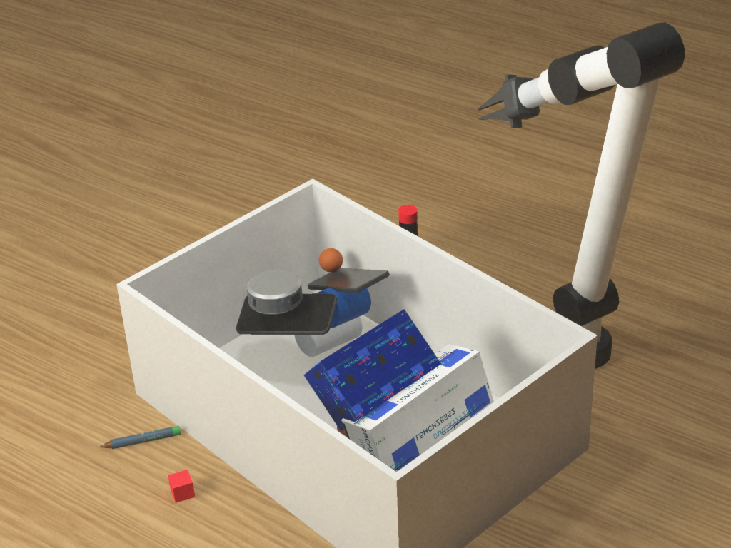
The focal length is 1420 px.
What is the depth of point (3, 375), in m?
2.323
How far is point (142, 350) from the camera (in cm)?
218.2
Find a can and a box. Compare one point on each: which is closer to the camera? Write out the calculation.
Can: at (274, 292), depth ~ 218.2 cm
Box: at (372, 369), depth ~ 198.1 cm
Depths: 198.1 < 218.2
Closer: box
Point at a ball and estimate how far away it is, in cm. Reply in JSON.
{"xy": [330, 260], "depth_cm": 230.9}
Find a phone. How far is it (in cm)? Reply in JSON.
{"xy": [292, 321], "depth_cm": 220.7}
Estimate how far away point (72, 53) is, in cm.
323.0
